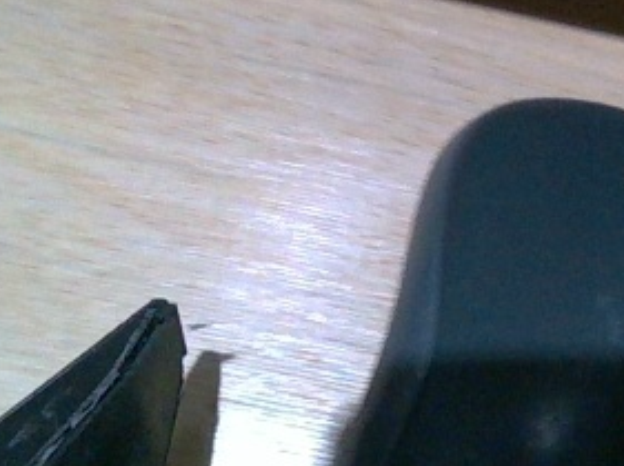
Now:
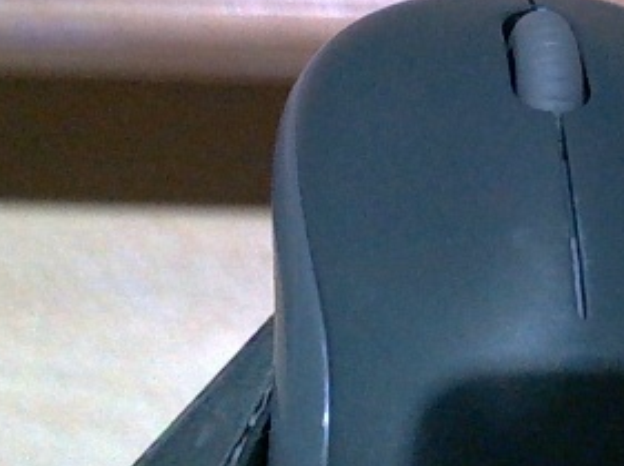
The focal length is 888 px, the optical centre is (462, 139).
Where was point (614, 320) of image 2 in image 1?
moved
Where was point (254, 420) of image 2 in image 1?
on the gripper
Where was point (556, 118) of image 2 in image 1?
moved
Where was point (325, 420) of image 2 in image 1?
moved
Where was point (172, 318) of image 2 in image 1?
[347, 116]
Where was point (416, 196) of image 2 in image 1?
moved
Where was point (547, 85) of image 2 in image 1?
moved
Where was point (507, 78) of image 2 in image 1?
moved
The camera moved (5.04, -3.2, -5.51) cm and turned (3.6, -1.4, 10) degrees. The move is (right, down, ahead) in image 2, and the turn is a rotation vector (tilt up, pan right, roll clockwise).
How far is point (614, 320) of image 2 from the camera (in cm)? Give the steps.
Same point in image 1: it moved, so can't triangulate
Depth ≈ 7.5 cm
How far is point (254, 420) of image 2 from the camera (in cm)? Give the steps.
Same point in image 1: it moves with the camera, so can't triangulate
Depth ≈ 7.7 cm
